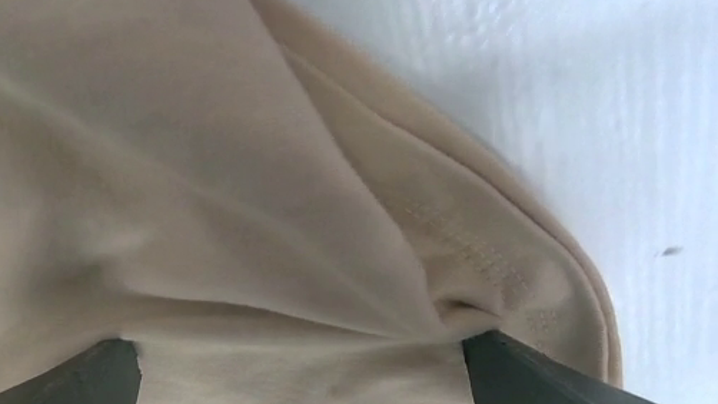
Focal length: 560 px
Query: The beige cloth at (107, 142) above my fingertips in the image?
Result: Yes.
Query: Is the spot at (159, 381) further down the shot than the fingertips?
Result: Yes.
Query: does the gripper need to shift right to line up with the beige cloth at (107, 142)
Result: No.
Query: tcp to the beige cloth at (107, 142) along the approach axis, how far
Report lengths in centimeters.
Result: 1.6 centimeters.
